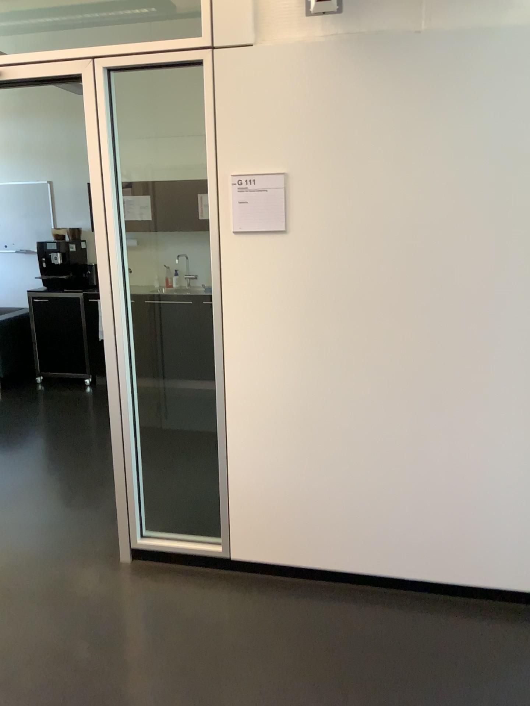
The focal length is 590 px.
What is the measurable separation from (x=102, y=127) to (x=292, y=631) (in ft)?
6.79

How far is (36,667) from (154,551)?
712mm

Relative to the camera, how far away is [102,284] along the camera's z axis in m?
2.44

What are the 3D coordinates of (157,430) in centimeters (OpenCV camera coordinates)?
(-79, 63, 439)

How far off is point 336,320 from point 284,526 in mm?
934

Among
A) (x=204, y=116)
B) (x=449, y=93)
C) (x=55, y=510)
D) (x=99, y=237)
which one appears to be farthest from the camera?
(x=55, y=510)

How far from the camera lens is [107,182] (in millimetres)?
2311

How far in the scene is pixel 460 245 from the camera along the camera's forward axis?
2125mm

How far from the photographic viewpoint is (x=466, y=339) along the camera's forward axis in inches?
86.3

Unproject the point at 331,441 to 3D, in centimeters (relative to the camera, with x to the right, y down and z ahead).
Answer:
(27, 39, 240)

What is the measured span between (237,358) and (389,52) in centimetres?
126

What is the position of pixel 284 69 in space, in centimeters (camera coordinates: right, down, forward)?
(7, -99, 212)

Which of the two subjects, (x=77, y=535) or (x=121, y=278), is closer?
(x=121, y=278)

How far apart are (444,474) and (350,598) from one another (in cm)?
64

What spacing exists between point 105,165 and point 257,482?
143 cm

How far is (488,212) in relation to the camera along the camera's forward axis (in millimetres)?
2078

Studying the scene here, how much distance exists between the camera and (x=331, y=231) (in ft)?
7.27

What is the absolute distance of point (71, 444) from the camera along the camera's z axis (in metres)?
4.11

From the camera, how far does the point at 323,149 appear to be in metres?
2.16

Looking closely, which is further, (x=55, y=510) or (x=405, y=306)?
(x=55, y=510)

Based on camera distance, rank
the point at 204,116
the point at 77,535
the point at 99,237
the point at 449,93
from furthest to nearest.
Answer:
the point at 77,535, the point at 99,237, the point at 204,116, the point at 449,93

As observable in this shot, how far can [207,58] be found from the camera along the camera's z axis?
2.17 metres

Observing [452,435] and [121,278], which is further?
[121,278]
